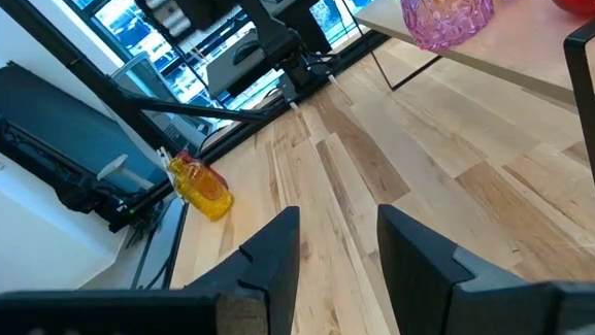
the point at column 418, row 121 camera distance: 18.7 in
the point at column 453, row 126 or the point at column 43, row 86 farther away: the point at column 43, row 86
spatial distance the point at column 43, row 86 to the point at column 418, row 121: 147.4 in
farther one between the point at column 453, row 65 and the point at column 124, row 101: the point at column 124, row 101
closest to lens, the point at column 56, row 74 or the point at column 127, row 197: the point at column 127, row 197
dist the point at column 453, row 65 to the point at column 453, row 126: 6.0 in
